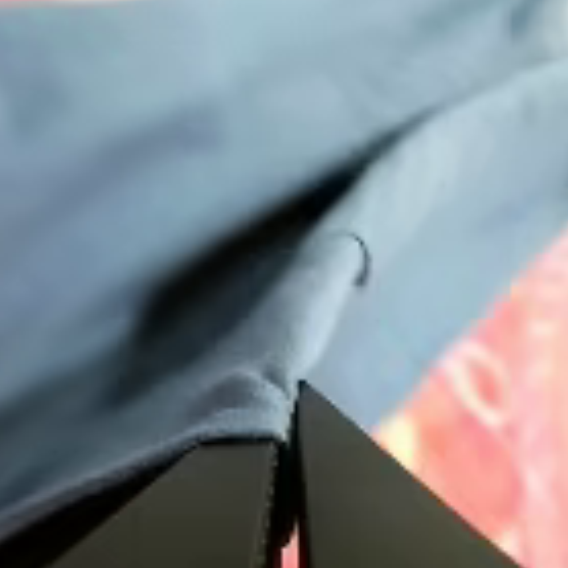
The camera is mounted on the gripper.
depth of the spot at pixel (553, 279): 64.2 centimeters
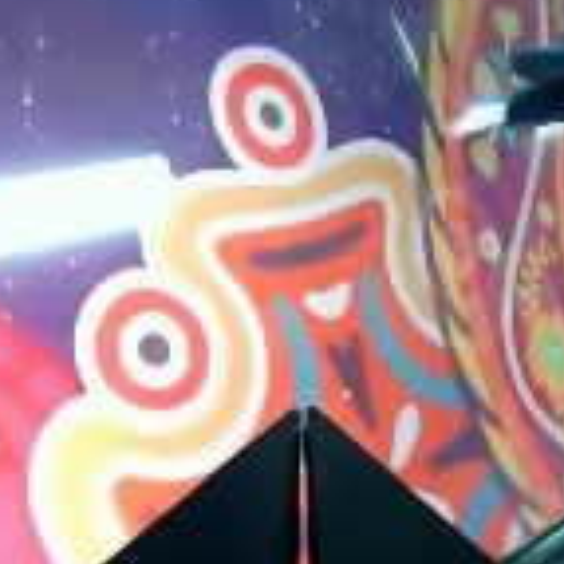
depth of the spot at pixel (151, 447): 52.9 centimeters
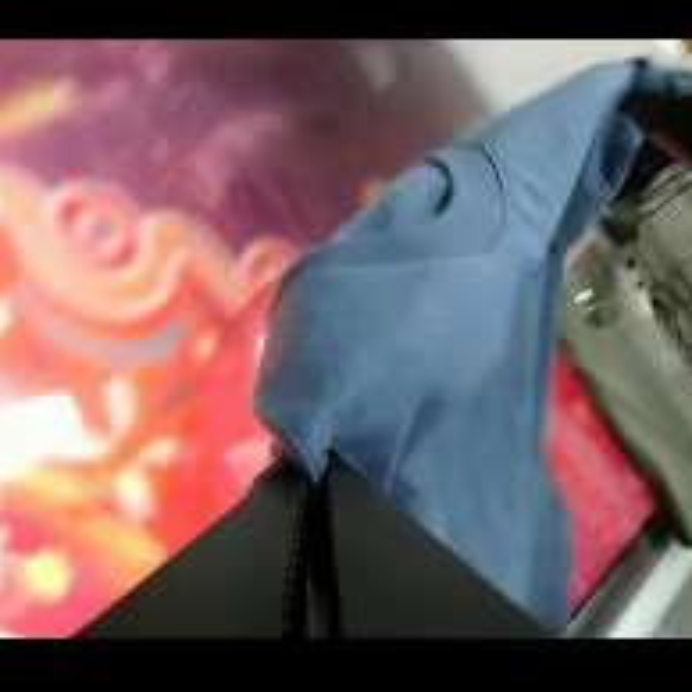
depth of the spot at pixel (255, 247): 73.9 centimeters
